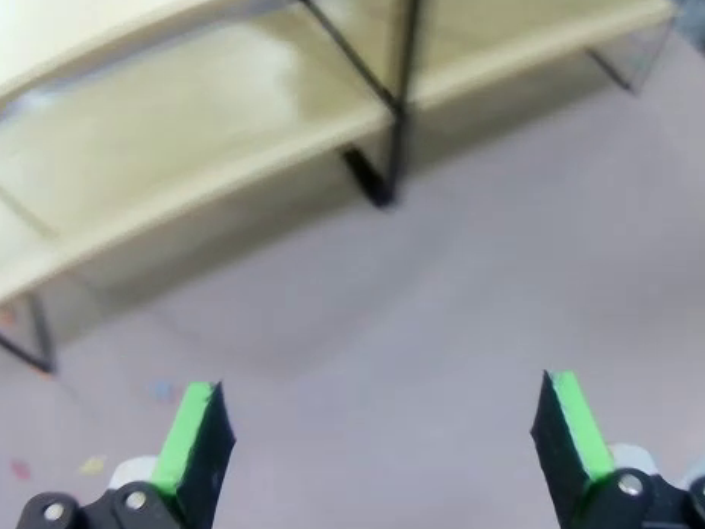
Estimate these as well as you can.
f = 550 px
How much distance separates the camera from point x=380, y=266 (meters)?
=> Depth: 0.580 m.
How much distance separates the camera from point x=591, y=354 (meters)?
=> Depth: 0.540 m.
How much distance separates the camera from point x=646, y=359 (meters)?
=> Depth: 0.536 m.
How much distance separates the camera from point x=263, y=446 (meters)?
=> Depth: 0.502 m.
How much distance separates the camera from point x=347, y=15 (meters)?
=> Depth: 0.525 m.
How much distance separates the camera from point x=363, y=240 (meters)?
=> Depth: 0.592 m.
